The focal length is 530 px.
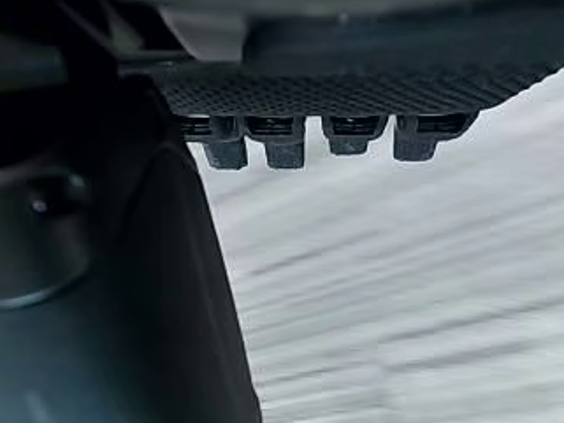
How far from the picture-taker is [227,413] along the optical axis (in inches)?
2.65

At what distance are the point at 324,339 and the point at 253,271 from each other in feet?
0.501

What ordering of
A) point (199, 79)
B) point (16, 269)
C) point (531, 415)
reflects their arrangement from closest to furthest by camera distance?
point (16, 269), point (199, 79), point (531, 415)

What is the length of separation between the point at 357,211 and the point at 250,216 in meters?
0.179

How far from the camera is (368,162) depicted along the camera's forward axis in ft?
2.237

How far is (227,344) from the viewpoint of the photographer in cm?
7.1

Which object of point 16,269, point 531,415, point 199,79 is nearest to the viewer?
point 16,269

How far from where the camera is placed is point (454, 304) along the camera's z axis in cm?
59.1

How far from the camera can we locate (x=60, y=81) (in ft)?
0.180

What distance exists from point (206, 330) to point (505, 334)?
0.565 meters

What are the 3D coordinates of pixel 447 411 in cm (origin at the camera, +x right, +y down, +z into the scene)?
(19.2, 23.2, 57.9)

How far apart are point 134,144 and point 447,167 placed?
0.601 m

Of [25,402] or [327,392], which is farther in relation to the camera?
[327,392]

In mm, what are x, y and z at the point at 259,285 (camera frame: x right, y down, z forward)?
(-32, 108, 766)

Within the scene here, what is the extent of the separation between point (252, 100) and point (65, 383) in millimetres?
47

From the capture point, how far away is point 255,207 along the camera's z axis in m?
0.788

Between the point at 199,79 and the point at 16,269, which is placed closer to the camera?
the point at 16,269

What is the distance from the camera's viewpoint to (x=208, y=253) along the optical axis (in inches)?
2.71

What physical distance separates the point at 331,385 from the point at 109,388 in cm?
65.8

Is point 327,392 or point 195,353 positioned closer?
point 195,353

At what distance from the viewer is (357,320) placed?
0.663 meters

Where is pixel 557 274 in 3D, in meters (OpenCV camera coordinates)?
(0.291, 0.066, 0.531)

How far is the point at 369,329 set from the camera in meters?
0.651
